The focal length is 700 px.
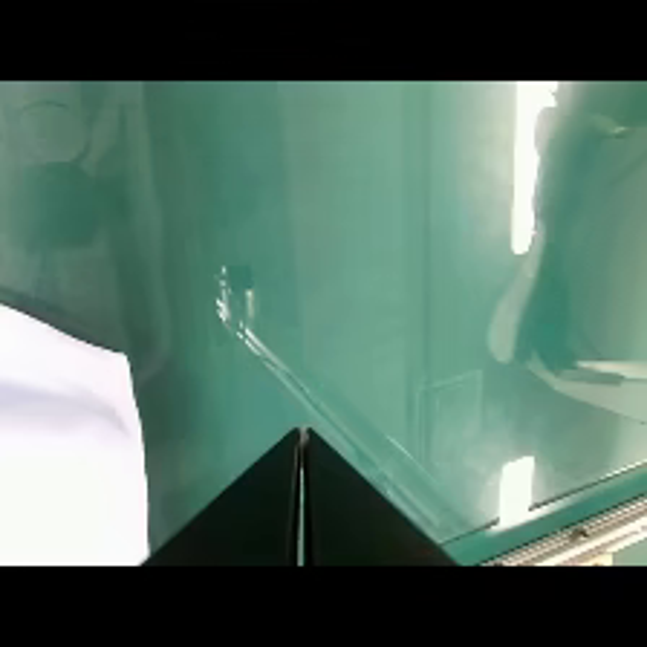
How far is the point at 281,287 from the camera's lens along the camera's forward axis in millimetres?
331

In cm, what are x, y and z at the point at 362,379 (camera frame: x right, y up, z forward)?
(3.2, -2.4, 36.8)

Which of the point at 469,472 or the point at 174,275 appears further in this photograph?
the point at 469,472

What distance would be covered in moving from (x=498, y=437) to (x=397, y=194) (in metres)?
0.171

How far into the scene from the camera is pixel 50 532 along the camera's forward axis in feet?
1.073

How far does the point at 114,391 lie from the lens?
315 mm

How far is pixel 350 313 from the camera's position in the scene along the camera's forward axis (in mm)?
351

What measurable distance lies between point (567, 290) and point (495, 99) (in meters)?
0.123

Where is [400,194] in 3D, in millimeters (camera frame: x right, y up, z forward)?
(48, 69, 342)

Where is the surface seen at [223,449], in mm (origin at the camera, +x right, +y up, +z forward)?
(-39, -58, 350)

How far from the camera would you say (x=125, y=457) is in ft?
1.079

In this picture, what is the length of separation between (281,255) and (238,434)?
0.308 feet

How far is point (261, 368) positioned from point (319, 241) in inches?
2.69

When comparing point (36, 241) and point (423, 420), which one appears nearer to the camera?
point (36, 241)

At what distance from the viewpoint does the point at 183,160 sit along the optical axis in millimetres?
293

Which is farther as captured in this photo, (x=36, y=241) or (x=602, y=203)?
(x=602, y=203)

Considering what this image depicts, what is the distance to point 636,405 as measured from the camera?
1.507 ft

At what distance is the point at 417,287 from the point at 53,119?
0.191m

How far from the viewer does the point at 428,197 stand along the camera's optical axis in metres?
0.348

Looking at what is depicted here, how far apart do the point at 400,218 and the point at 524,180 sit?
0.074 meters

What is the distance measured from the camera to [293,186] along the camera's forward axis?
12.54 inches
